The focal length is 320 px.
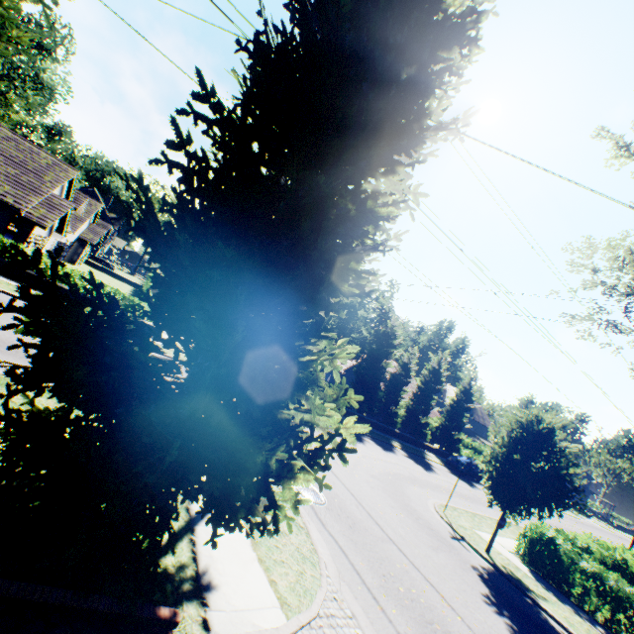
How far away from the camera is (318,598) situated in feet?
19.1

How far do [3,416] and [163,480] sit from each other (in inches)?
68.2

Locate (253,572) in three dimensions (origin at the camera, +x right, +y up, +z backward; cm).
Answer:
(-114, -455, -565)

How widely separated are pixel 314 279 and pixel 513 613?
39.1 feet

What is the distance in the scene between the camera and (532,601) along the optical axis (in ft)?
35.1

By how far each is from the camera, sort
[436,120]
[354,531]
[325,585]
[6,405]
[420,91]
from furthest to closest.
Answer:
[354,531] → [325,585] → [436,120] → [420,91] → [6,405]

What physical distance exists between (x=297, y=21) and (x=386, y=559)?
1195 cm

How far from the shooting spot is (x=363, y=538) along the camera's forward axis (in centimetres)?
902

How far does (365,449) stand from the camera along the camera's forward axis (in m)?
20.2

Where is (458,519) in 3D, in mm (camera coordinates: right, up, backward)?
(6781, -9731, -15227)

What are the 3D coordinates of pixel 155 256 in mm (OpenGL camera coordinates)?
(-2245, 845, -4395)

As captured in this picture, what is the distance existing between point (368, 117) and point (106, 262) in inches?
2188

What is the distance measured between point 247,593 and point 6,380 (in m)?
7.30

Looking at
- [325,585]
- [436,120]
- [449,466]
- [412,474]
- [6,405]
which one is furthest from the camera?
[449,466]

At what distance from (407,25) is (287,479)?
5935mm

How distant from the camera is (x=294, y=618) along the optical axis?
514cm

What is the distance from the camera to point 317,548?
7297 mm

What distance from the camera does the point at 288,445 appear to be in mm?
4469

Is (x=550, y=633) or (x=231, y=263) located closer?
(x=231, y=263)

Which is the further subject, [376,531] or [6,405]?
[376,531]

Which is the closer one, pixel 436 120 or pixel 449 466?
pixel 436 120

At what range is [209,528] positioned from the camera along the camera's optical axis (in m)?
6.16

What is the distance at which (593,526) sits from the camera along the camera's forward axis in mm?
48281
